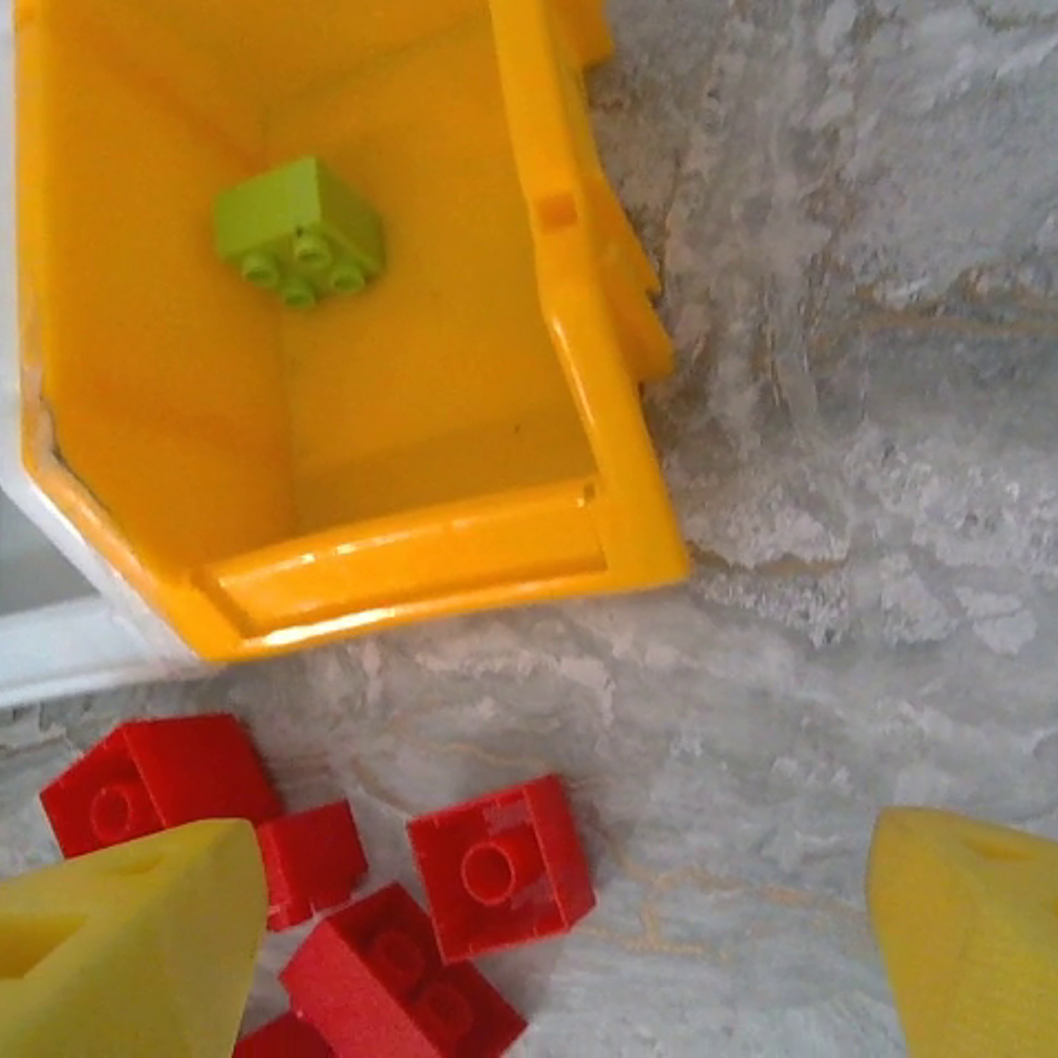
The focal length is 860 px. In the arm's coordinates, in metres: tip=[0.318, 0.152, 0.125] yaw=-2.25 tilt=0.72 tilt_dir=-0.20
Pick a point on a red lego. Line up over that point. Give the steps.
Red lego: pixel (501, 860)
Where the gripper would land: (746, 766)
Error right in the picture ~ -0.053 m
Error up in the picture ~ -0.019 m
Picture right, in the arm's axes = (cos(yaw), sin(yaw)) = (cos(-2.25), sin(-2.25)) = (-0.628, -0.778)
Picture up, in the arm's axes = (-sin(yaw), cos(yaw)) = (0.778, -0.628)
Move = error right * picture right + error up * picture up = -0.053 * (-0.628, -0.778) + (-0.019) * (0.778, -0.628) = (0.019, 0.053) m
Target = tip + move = (0.318, 0.152) + (0.019, 0.053) = (0.337, 0.205) m
Length of the move = sqrt(0.019**2 + 0.053**2) = 0.056 m
Lined up before the move (within 0.02 m)? 0.056 >= 0.02, so no
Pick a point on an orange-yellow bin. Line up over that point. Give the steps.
Orange-yellow bin: pixel (424, 446)
Where the gripper would land: (746, 766)
Error right in the picture ~ -0.078 m
Error up in the picture ~ 0.082 m
Picture right, in the arm's axes = (cos(yaw), sin(yaw)) = (cos(-2.25), sin(-2.25)) = (-0.628, -0.778)
Picture up, in the arm's axes = (-sin(yaw), cos(yaw)) = (0.778, -0.628)
Move = error right * picture right + error up * picture up = -0.078 * (-0.628, -0.778) + 0.082 * (0.778, -0.628) = (0.113, 0.009) m
Target = tip + move = (0.318, 0.152) + (0.113, 0.009) = (0.431, 0.161) m
Length of the move = sqrt(0.113**2 + 0.009**2) = 0.113 m
Lined up before the move (within 0.02 m)? 0.113 >= 0.02, so no
